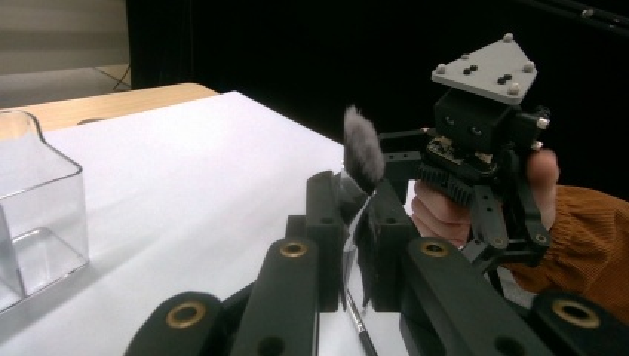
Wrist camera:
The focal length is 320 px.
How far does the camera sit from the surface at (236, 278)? 27.2cm
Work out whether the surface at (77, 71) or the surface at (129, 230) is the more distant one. The surface at (77, 71)
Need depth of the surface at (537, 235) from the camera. 17.3cm
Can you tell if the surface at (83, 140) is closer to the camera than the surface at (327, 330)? No
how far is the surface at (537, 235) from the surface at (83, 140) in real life 43.1cm
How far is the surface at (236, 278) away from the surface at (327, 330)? 8.6cm
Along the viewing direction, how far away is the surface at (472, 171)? 20.7cm
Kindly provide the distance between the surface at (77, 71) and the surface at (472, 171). 223.1cm
